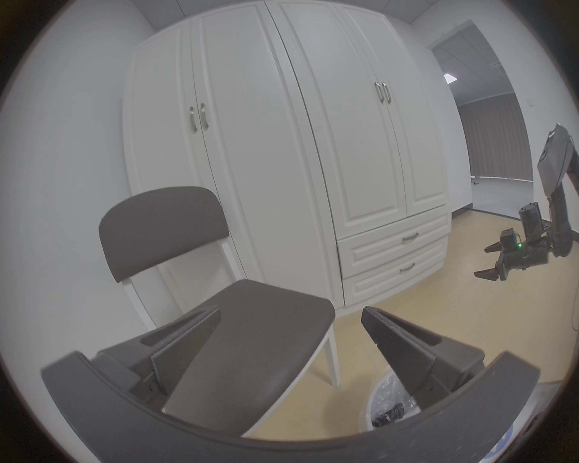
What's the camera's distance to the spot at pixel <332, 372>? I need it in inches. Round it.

15 inches.

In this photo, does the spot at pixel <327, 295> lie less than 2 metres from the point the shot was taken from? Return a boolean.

True

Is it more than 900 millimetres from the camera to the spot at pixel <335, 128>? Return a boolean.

False

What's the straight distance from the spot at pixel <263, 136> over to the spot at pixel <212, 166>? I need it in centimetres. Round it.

21 centimetres.

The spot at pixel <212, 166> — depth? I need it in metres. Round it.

0.51 metres.

